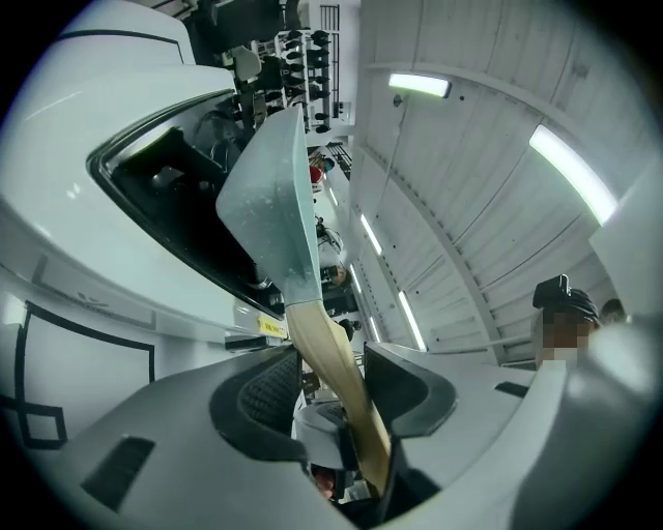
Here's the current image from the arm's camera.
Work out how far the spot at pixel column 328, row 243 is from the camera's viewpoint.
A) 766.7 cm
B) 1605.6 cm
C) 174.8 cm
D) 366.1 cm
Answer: C
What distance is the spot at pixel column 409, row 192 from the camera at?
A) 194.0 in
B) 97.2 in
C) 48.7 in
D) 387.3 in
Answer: B
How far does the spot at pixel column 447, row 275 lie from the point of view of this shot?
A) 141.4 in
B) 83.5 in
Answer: B
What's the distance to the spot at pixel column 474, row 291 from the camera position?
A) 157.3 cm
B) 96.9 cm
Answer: A
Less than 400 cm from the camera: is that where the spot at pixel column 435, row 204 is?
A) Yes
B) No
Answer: A
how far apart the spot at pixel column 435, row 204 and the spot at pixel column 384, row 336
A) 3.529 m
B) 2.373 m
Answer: A
